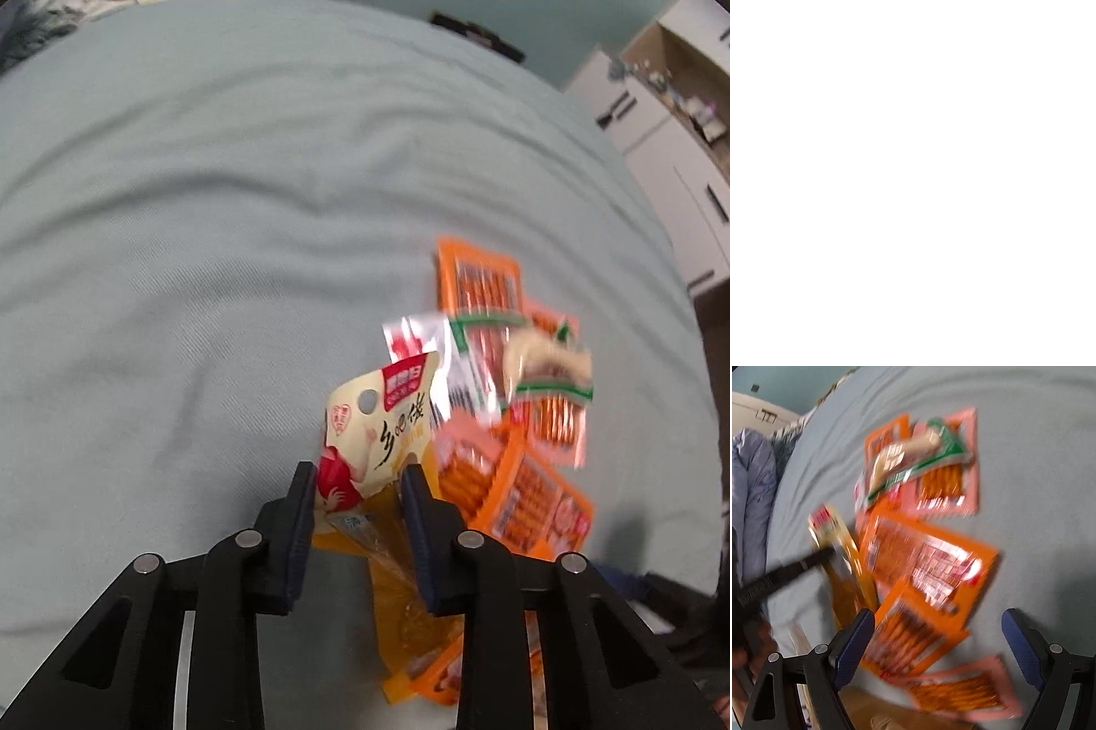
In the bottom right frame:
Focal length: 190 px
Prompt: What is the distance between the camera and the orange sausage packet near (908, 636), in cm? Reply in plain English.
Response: In this image, the depth of the orange sausage packet near (908, 636) is roughly 14.9 centimetres.

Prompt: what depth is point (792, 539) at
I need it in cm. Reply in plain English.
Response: Point (792, 539) appears at a camera distance of 39.6 centimetres.

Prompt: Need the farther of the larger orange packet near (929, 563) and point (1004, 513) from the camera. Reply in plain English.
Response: In this photo, of the larger orange packet near (929, 563) and point (1004, 513), the more distant one is the larger orange packet near (929, 563).

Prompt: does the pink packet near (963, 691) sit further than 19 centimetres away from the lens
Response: no

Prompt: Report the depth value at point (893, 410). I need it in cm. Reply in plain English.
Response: Seen from the camera, point (893, 410) lies at a depth of 24.1 centimetres.

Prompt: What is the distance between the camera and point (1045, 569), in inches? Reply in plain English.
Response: The estimated depth of point (1045, 569) from the camera is 4.1 inches.

